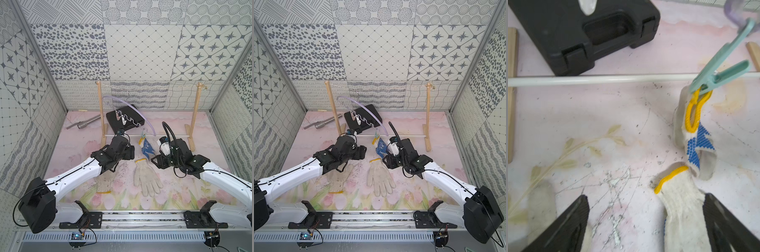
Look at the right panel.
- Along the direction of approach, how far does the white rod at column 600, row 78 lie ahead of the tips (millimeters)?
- The forward offset of the white rod at column 600, row 78 from the gripper's fingertips along the tool axis is 196 mm.
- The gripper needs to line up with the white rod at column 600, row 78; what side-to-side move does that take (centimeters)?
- The left-right offset of the white rod at column 600, row 78 with respect to the end effector is 8.1 cm left.
